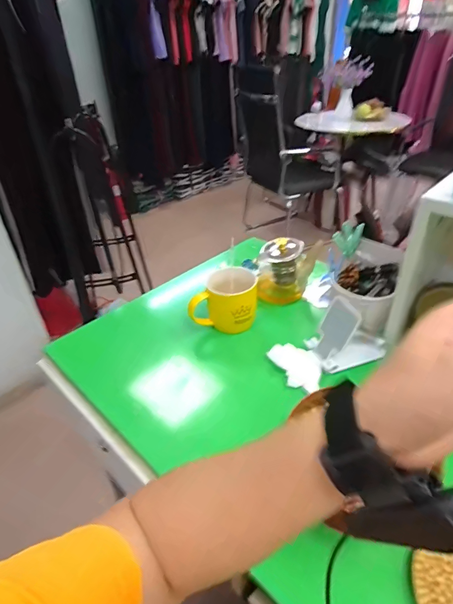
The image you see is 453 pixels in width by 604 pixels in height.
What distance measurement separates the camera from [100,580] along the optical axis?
234 millimetres

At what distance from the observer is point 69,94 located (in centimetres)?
128.8

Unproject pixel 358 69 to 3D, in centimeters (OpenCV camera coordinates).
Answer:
(71.6, -126.1, 203.3)

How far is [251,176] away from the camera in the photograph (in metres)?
2.35

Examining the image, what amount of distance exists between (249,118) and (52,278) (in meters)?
1.39

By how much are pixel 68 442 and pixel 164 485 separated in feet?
4.92

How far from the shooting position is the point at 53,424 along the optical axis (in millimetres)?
1551

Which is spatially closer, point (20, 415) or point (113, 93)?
point (20, 415)

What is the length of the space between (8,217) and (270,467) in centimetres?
151.0

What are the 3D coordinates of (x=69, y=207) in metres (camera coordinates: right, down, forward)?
(-0.583, -0.349, 1.391)

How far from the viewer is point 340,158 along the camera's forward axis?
7.004 ft

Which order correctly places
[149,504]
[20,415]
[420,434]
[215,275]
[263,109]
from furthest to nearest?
[263,109] > [20,415] > [215,275] > [149,504] > [420,434]

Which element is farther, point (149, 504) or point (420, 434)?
point (149, 504)

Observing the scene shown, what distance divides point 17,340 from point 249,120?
1663 millimetres

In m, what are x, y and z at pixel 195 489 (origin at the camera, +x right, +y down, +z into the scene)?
(-0.023, 0.139, 0.277)

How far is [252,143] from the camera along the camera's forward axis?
2228 mm

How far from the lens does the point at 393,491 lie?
0.702 ft

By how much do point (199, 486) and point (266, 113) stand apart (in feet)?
7.39

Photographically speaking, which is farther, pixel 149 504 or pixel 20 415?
pixel 20 415

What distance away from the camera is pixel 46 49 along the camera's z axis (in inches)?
44.29

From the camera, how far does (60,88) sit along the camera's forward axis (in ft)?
4.02

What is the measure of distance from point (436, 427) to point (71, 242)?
1.56 metres

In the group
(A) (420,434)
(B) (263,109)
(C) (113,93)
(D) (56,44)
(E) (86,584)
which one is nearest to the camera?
(A) (420,434)
